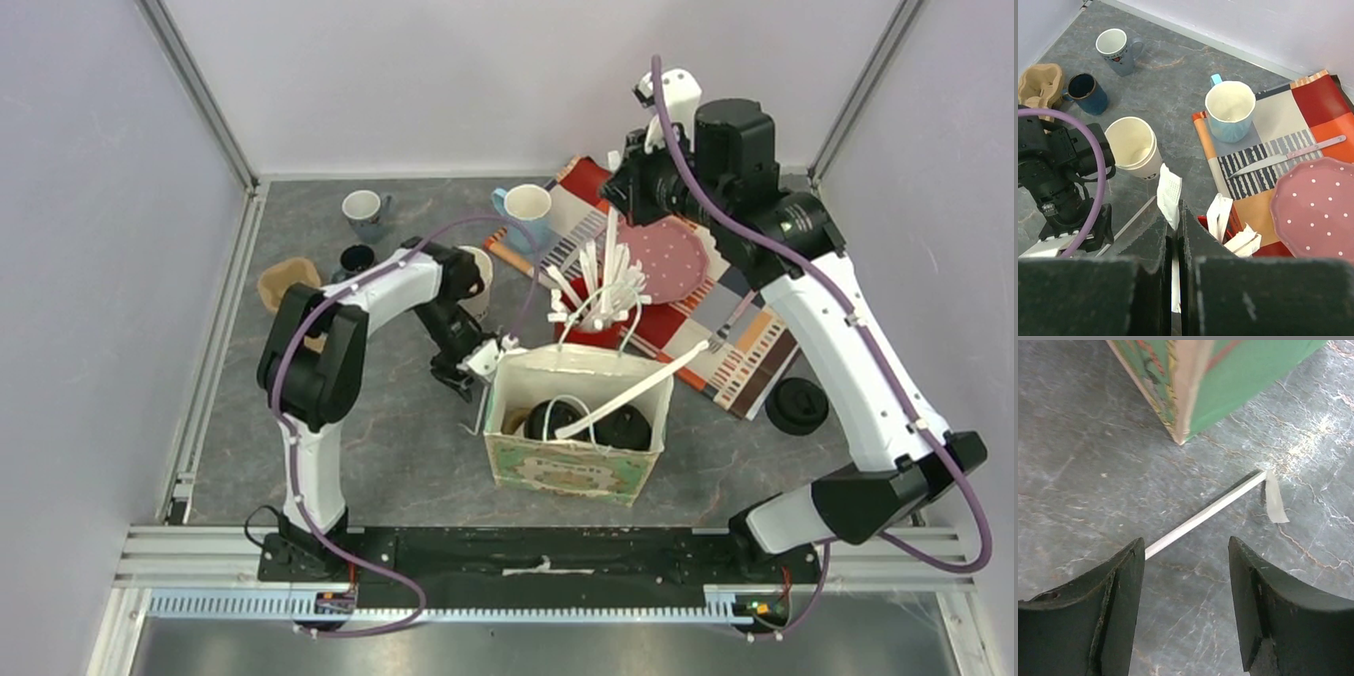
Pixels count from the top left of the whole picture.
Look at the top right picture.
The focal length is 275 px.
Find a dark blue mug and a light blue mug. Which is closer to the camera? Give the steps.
Dark blue mug: at (1085, 93), depth ≈ 60.3 cm
Light blue mug: at (1229, 110), depth ≈ 53.2 cm
Depths: 53.2 < 60.3
Closer: light blue mug
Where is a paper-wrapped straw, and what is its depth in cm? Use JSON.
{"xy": [1170, 193], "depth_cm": 9.8}
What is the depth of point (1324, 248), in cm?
45.8
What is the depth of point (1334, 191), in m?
0.483
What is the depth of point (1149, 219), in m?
0.531
